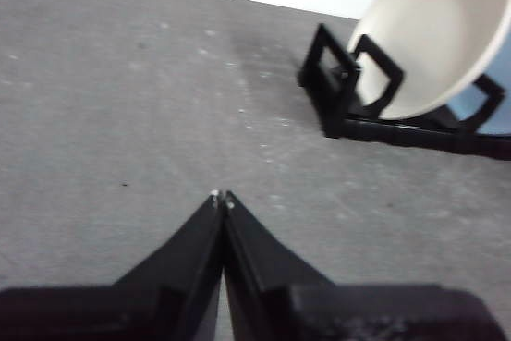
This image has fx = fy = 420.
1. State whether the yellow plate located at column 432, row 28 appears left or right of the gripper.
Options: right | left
right
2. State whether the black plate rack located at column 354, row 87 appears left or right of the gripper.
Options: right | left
right
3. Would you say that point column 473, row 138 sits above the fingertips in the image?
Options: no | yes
yes
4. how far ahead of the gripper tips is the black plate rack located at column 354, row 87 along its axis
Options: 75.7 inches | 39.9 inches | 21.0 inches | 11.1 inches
11.1 inches
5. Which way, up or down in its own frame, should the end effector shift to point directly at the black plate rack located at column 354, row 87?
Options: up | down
down
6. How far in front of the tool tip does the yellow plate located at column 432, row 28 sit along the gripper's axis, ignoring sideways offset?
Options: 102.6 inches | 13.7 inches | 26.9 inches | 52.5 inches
13.7 inches
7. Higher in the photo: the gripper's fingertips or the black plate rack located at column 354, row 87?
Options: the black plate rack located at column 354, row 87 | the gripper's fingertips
the black plate rack located at column 354, row 87
